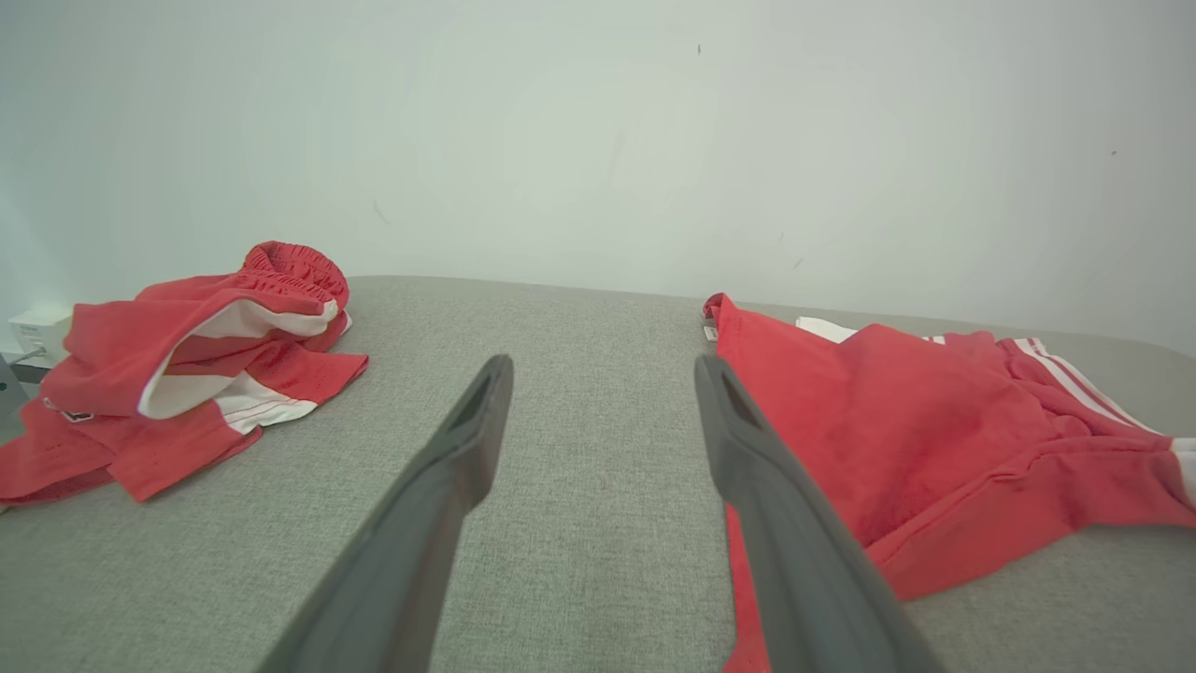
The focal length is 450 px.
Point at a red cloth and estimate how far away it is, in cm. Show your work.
Location: (197, 365)
Opposite edges: (140, 294), (198, 469)
Apparent size = √((198 − 140)² + (469 − 294)²) = 184 px
Physical size ≈ 9.2 cm
Depth = focal length × physical size ÷ apparent size = 450 × 9.2 ÷ 184 = 22.5 cm
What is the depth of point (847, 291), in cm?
63.5
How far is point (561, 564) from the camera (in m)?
0.201
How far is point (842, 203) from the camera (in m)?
0.579
